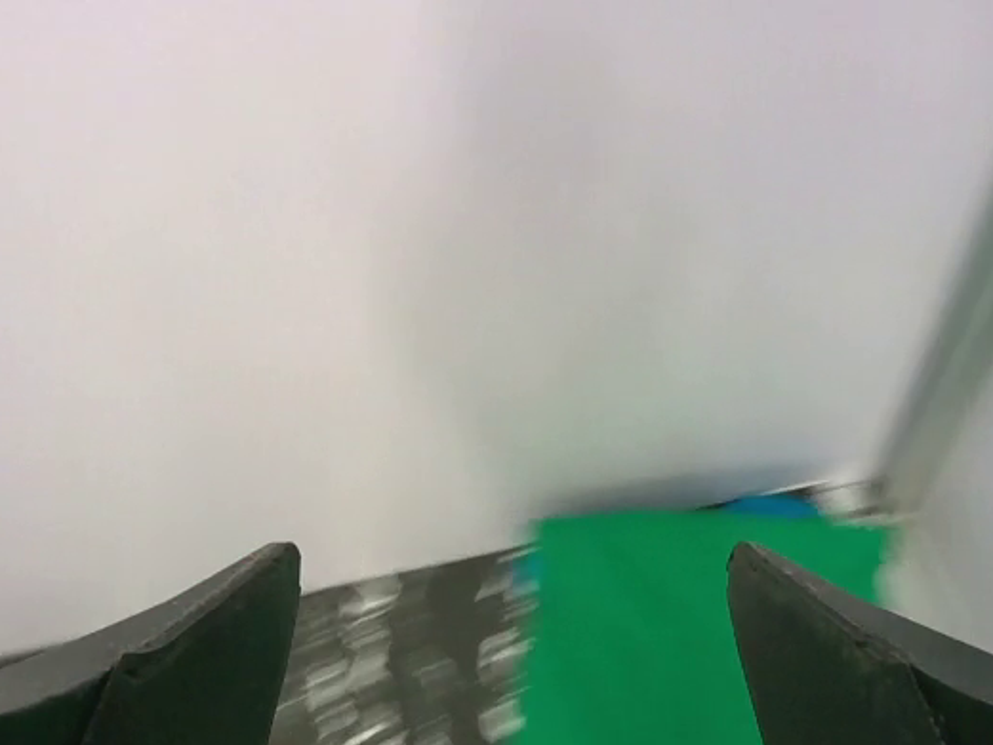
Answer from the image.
Would you say the green cloth seen at 637,734 is left or right of the gripper? Answer in JSON.
Answer:
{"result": "right"}
Looking at this photo, what's the depth of the green cloth seen at 637,734? Answer in inches. Answer in JSON.
Answer:
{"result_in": 17.6}
